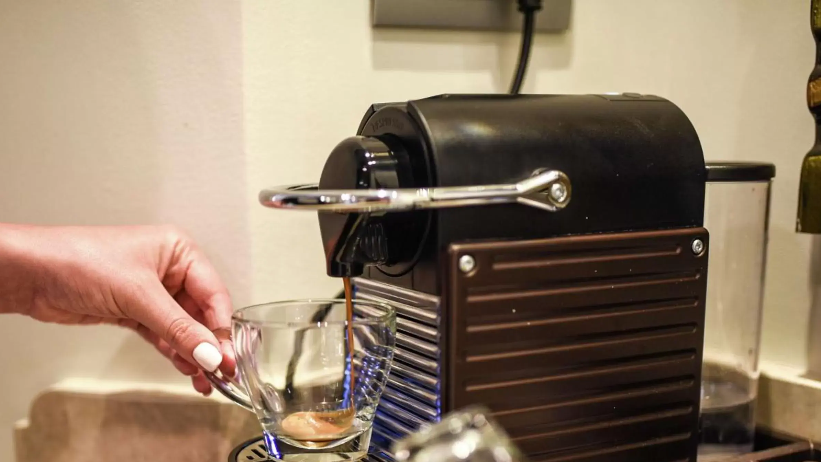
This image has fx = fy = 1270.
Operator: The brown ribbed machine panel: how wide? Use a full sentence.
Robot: The estimated width of the brown ribbed machine panel is 0.153 meters.
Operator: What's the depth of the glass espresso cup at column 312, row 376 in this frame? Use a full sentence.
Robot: The z-distance from the camera to the glass espresso cup at column 312, row 376 is 0.670 meters.
